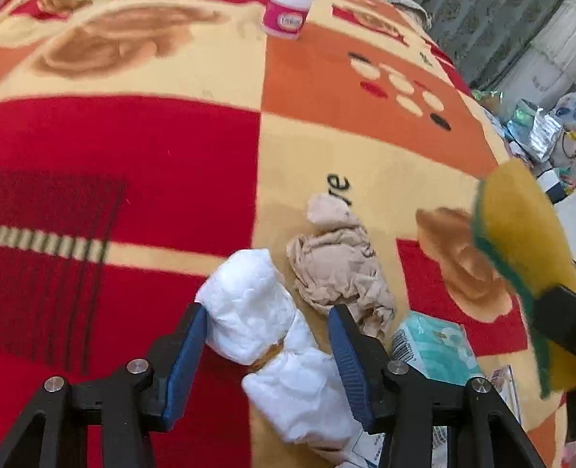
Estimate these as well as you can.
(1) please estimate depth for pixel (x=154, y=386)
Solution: 6.5 cm
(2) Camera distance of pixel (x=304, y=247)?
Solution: 14.8 cm
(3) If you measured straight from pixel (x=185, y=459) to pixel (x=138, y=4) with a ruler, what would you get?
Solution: 45.3 cm
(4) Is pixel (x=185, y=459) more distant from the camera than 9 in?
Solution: no
